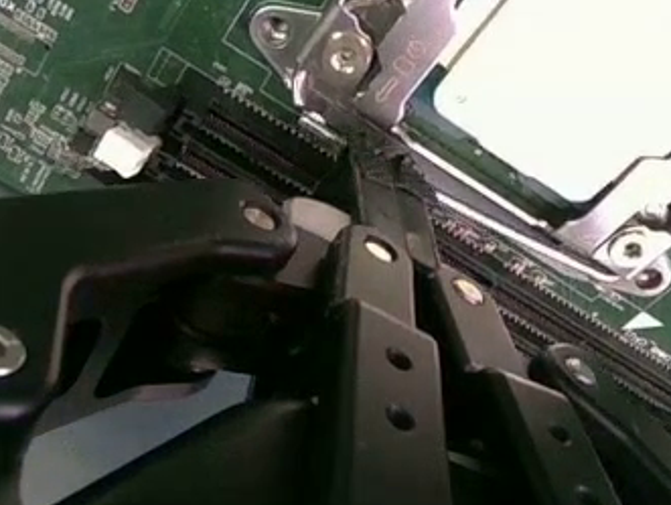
Seen from the camera, the spot at (224,343) lies at a depth of 4.3 inches.
Seen from the camera, the spot at (538,120) lies at a depth of 5.7 inches.
Seen from the camera, the spot at (420,189) lies at a depth of 6.0 inches.
Seen from the camera, the spot at (250,469) lies at a depth of 3.0 inches.
Seen from the camera, the spot at (390,276) lies at a depth of 4.5 inches.
